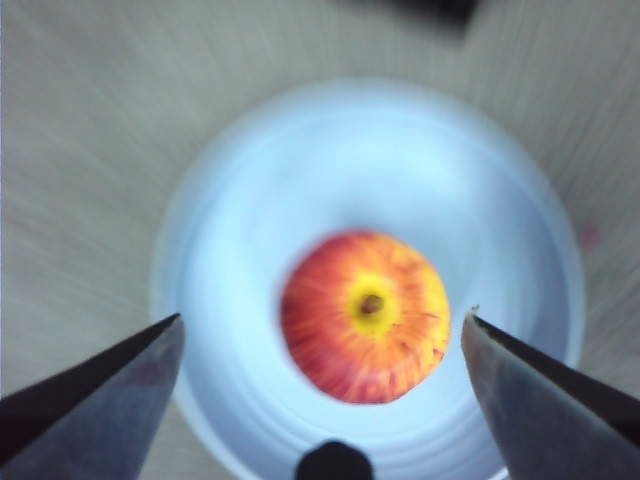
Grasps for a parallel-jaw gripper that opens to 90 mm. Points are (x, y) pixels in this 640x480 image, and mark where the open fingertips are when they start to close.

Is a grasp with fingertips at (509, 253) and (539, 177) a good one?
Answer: No

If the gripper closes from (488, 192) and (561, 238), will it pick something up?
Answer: No

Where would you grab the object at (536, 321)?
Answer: [[501, 262], [571, 255]]

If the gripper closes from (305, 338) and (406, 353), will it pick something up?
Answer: No

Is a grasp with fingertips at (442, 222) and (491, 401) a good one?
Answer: No

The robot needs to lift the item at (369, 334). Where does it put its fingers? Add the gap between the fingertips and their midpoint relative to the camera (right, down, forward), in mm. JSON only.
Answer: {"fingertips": [[304, 404], [411, 231]], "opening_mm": 85, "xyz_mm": [13, 33, 190]}

